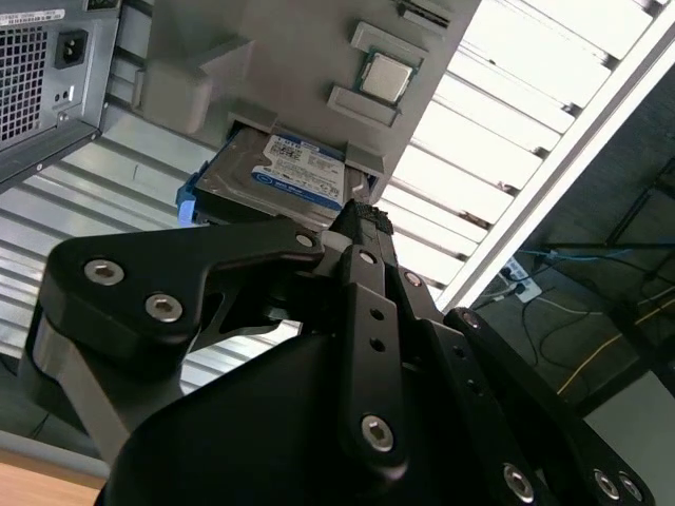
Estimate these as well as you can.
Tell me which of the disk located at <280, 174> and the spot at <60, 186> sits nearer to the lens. the disk located at <280, 174>
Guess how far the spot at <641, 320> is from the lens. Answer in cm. approximately 131.3 cm
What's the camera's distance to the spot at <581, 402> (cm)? approximately 172.2 cm
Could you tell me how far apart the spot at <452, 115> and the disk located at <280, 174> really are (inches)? approximately 6.5 in
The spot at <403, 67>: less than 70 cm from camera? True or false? true
